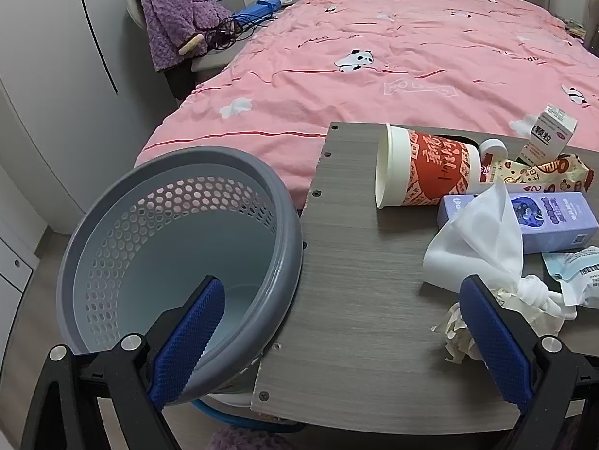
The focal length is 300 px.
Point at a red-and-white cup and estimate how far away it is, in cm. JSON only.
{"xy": [417, 167], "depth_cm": 22.0}
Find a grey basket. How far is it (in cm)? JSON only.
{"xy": [193, 213], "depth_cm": 35.5}
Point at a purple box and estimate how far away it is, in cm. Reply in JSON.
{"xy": [555, 222], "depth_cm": 20.1}
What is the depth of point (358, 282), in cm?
22.1
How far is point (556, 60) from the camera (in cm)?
72.0
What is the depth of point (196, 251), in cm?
38.3
